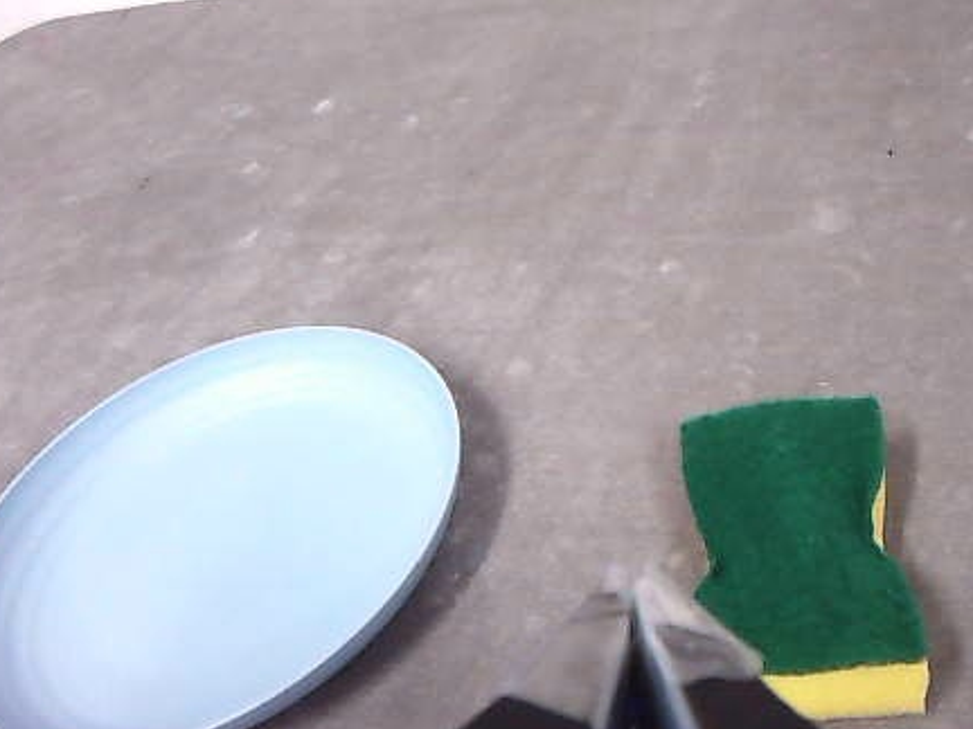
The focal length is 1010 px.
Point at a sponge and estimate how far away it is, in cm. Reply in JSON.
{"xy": [802, 547], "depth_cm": 30.2}
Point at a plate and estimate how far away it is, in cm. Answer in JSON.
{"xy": [201, 532], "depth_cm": 40.6}
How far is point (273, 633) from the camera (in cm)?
36.2
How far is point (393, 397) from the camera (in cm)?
42.5
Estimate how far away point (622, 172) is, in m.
0.529
